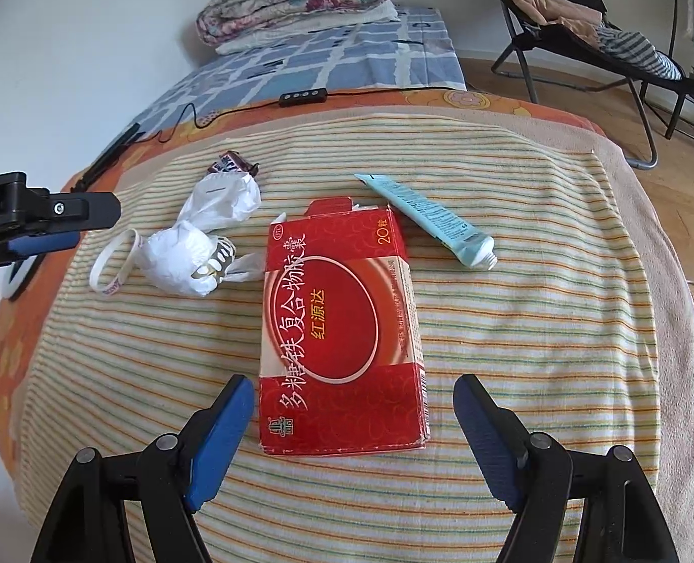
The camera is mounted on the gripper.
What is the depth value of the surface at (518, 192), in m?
0.199 meters.
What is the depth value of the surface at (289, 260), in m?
0.173 meters.
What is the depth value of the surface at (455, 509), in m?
0.110 meters.
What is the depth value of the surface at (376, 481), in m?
0.125 meters.
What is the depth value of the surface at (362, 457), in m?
0.132 meters.
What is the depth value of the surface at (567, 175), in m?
0.204 meters.
